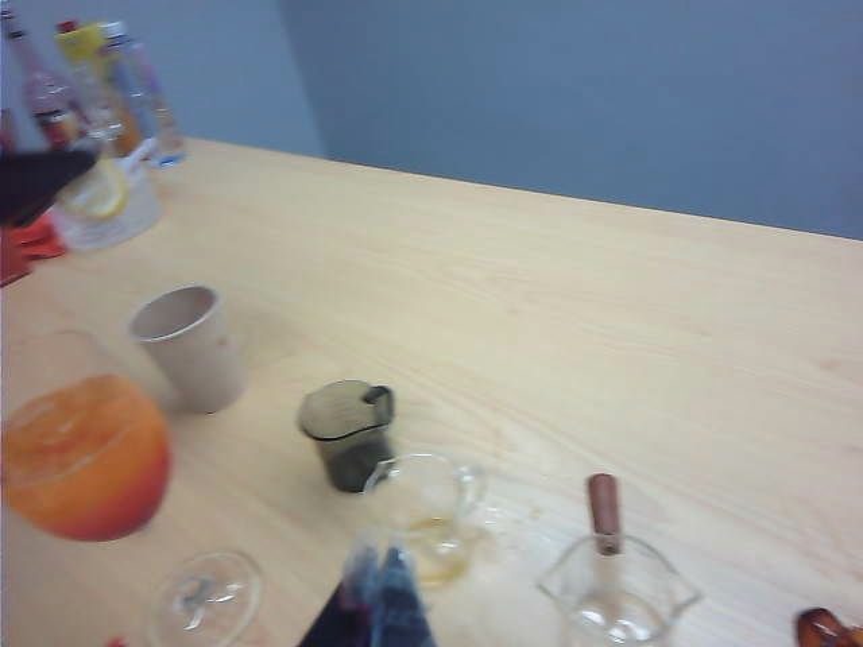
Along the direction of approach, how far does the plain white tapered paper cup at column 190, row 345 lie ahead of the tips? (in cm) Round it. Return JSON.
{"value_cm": 34}
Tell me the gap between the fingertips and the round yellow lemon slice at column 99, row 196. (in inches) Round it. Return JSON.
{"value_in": 17}
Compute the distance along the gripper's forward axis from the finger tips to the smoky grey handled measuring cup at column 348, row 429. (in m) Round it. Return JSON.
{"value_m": 0.27}
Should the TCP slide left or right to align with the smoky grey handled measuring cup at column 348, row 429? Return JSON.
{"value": "left"}
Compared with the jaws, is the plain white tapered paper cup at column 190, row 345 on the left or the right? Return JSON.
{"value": "left"}
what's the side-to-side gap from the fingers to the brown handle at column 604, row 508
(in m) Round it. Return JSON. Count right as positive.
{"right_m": 0.10}
